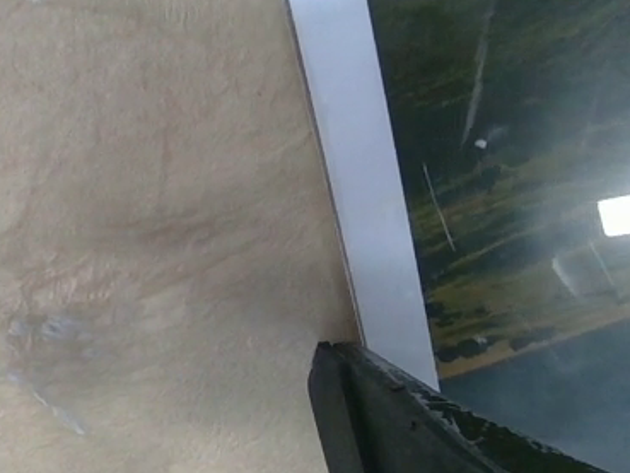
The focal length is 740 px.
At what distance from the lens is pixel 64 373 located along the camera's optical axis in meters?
0.168

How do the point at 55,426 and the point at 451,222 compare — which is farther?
the point at 55,426

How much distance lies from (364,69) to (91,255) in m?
0.069

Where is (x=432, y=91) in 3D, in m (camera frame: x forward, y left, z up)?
(0.131, -0.019, 0.025)

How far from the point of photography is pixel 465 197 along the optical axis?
13.7 cm

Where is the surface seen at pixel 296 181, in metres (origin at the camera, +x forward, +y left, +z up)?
(0.141, 0.004, 0.010)

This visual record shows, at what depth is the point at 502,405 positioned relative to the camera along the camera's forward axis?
15.4 centimetres

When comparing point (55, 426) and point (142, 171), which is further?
point (55, 426)

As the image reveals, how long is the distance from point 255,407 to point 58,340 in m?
0.048

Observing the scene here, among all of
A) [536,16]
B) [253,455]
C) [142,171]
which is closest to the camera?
[536,16]

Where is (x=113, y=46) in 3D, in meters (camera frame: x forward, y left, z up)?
(0.135, 0.038, 0.036)

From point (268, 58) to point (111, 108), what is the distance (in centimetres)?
3.3

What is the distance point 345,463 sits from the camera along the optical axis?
0.144 meters

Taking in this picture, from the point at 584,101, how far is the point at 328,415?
0.075m

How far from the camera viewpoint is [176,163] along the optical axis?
0.142 metres

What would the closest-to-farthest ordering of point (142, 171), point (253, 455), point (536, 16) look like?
point (536, 16) < point (142, 171) < point (253, 455)

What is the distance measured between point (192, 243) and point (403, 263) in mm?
42

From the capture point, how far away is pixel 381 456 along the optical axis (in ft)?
0.397

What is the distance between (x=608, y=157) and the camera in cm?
13.1

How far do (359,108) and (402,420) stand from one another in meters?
0.054

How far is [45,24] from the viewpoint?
13.4 centimetres

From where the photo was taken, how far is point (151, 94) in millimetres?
138

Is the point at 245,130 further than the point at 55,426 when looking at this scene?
No
